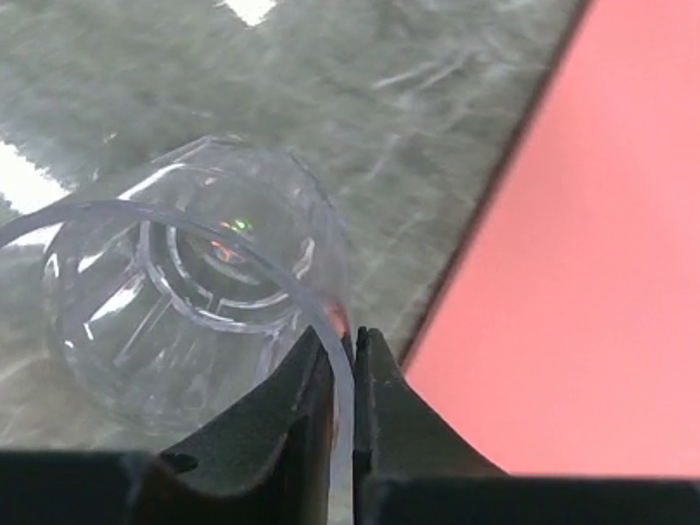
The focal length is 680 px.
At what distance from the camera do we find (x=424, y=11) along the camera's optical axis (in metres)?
0.240

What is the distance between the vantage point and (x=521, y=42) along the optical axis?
0.828 ft

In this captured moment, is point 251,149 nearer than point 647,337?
Yes

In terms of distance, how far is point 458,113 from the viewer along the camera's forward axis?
0.835 feet

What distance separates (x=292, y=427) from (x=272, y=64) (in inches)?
6.67

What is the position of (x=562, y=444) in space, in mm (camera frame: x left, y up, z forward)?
(-100, -86, 314)

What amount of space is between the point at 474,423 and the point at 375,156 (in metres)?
0.128

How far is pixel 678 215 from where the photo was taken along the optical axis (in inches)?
11.50

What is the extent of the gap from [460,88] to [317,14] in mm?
60

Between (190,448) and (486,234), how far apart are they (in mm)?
205

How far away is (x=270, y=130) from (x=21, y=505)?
21.4 cm

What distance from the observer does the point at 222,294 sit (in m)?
0.223

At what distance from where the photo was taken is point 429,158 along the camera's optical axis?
25.7 centimetres

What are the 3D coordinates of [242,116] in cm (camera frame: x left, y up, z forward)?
(3.7, 5.0, 23.5)

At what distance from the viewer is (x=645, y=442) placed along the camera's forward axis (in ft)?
1.073

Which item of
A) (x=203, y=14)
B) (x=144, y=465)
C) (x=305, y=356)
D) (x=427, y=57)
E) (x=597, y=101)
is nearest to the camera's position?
(x=144, y=465)

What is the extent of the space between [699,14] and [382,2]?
13.3 centimetres

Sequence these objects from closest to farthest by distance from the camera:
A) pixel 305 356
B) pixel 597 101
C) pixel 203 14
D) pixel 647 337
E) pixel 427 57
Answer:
pixel 305 356
pixel 203 14
pixel 427 57
pixel 597 101
pixel 647 337

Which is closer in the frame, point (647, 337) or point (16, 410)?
point (16, 410)

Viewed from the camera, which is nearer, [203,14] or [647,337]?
[203,14]

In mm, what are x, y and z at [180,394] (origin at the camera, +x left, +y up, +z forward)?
(55, -43, 224)

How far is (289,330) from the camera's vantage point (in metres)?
0.223

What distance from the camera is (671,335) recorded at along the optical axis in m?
0.311
